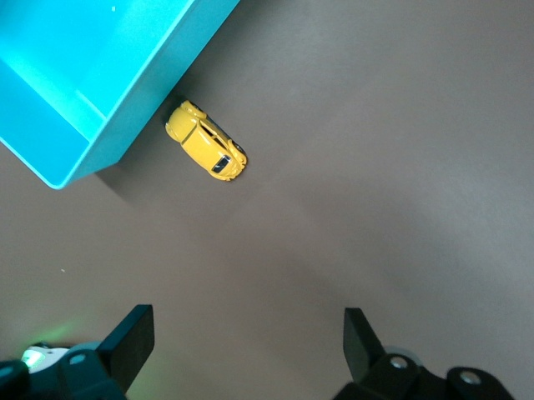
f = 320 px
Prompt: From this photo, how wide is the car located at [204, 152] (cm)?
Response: 5.1

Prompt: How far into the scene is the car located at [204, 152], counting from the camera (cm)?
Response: 36.9

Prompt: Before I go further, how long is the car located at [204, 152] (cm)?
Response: 10.7

